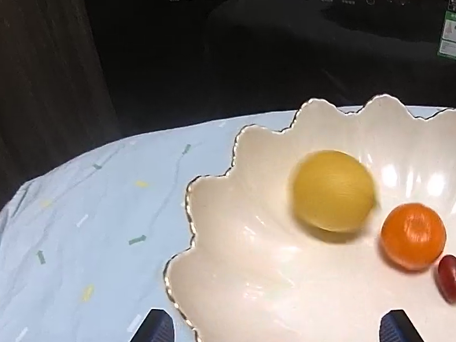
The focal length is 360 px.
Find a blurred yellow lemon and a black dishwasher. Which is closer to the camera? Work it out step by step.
Blurred yellow lemon: pixel (332, 190), depth ≈ 23.2 cm
Black dishwasher: pixel (280, 32), depth ≈ 42.8 cm
Compare the depths: 23.2 < 42.8
Closer to the camera: blurred yellow lemon
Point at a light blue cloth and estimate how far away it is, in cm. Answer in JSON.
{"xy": [65, 269], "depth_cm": 24.3}
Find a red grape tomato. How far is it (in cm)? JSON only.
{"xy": [451, 279], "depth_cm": 21.0}
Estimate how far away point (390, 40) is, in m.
0.399
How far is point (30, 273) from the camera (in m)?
0.238
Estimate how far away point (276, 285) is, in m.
0.229
